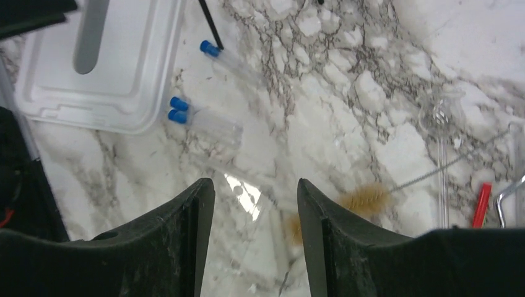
> If the white lid were pushed directly away from the blue cap at column 208, row 49, would it move to the right or left in the image?
Left.
> A caption banner slides in from one edge of the photo. From which edge, top or bottom, must it come to cover the white lid before the blue cap at column 208, row 49?
Bottom.
> If this photo were mirrored left to right, would the white lid end up on the left half?
No.
> If this photo were flipped upside down, would the blue cap at column 208, row 49 appear above the white lid?
No.
